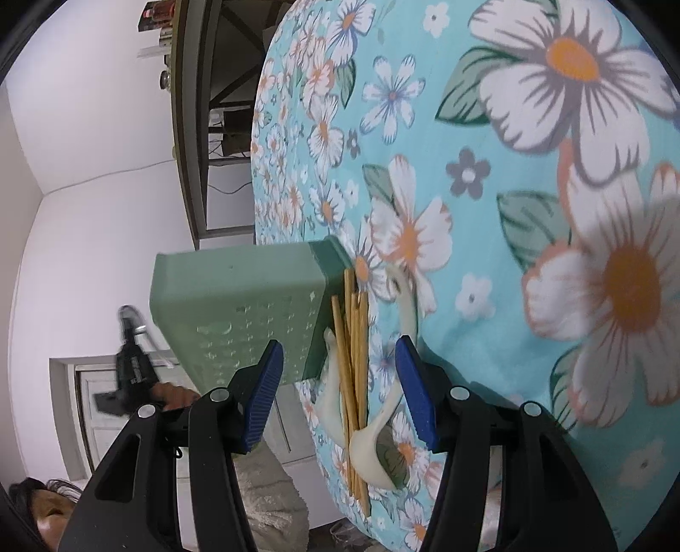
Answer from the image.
Q1. Which object has the greater depth, the spot at pixel (337, 108) or the floral tablecloth at (510, 212)?
A1. spot at pixel (337, 108)

Q2. Compute the depth of the green perforated utensil holder at (238, 306) in camera coordinates. Report lengths in cm.
A2. 16

Q3. The spot at pixel (332, 155): more than 10 centimetres from the lens or not? (Y/N)
A3. Y.

